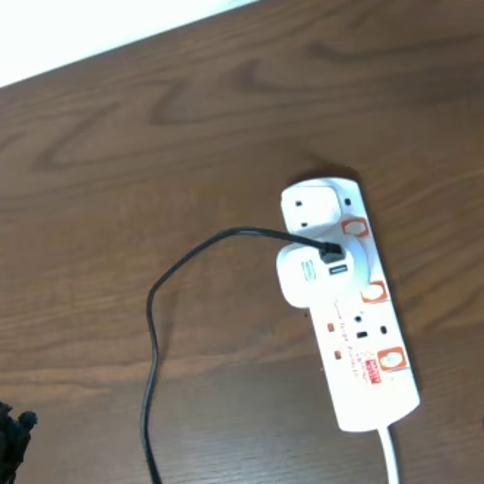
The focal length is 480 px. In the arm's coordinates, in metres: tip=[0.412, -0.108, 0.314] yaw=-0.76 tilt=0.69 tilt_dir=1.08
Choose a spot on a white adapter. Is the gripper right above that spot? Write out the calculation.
White adapter: at (338, 287)
Where the gripper would land: (317, 381)
Gap right in the picture ≈ 0.020 m
Gap up in the picture ≈ 0.072 m
Picture right, in the arm's axes = (cos(yaw), sin(yaw)) = (cos(-0.76), sin(-0.76)) = (0.725, -0.689)
Picture up, in the arm's axes = (-sin(yaw), cos(yaw)) = (0.689, 0.725)
Move = gap right · picture right + gap up · picture up = 0.020 · (0.725, -0.689) + 0.072 · (0.689, 0.725) = (0.064, 0.038) m
New position = tip + move = (0.412, -0.108) + (0.064, 0.038) = (0.476, -0.070) m
Length of the move = √(0.064² + 0.038²) = 0.074 m
Lined up (within 0.02 m)? 0.074 ≥ 0.02, so no
